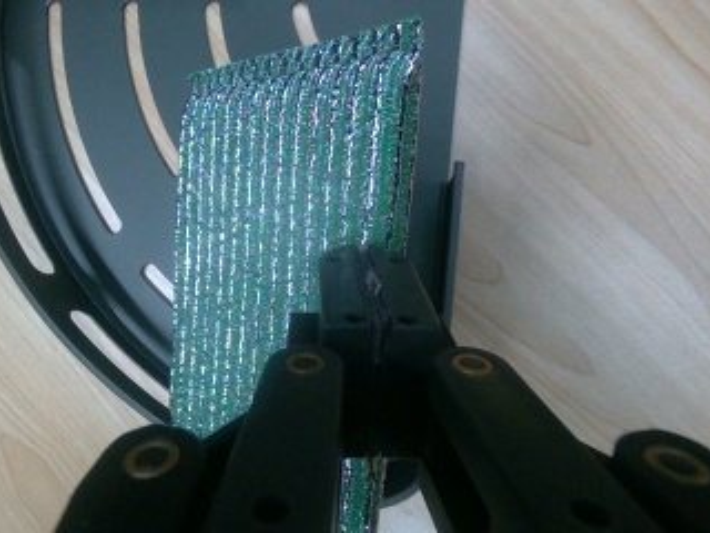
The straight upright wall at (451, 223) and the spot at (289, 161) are 6 centimeters apart.
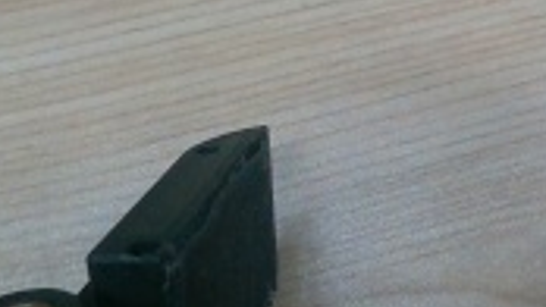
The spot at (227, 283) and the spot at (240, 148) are 2 centimeters apart.
